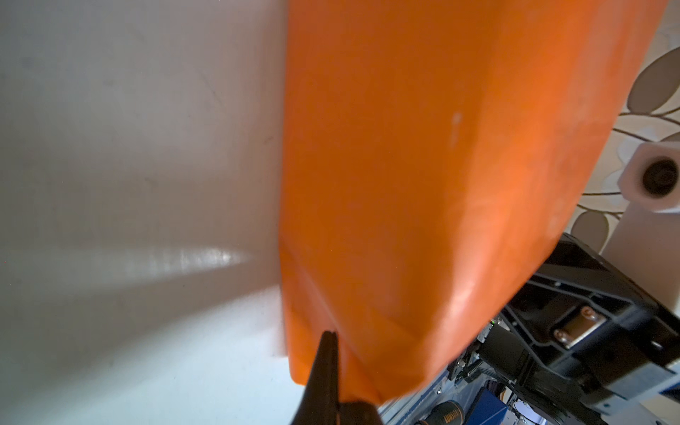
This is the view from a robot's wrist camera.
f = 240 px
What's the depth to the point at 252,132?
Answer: Around 8.2 cm
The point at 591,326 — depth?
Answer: Around 15.3 cm
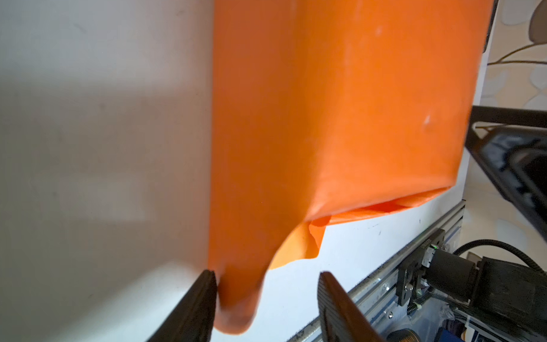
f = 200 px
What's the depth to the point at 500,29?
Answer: Around 47.6 cm
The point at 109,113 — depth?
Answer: Around 7.9 cm
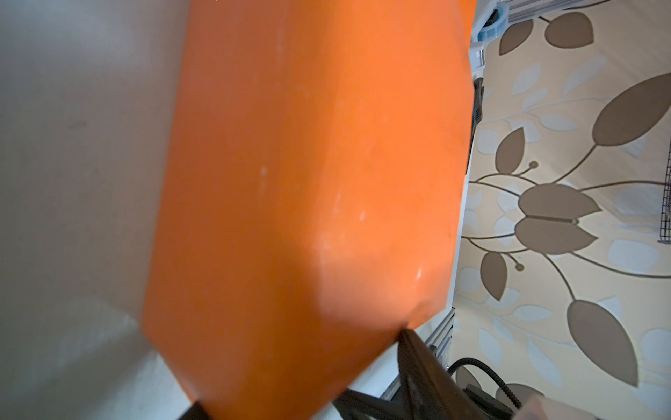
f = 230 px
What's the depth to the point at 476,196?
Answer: Around 62.4 cm
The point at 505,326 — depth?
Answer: Around 57.3 cm
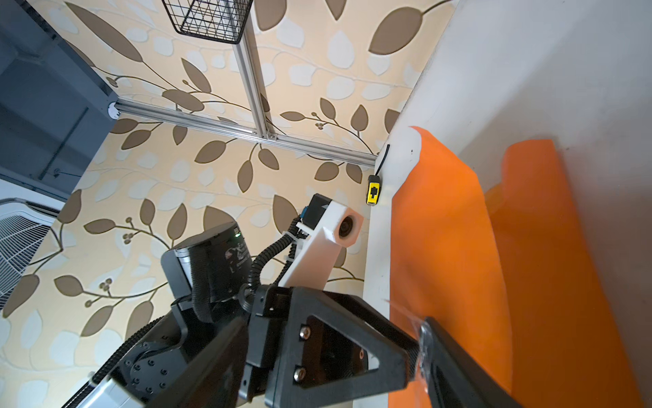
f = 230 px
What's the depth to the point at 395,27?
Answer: Around 45.7 cm
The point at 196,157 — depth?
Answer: Around 80.9 cm
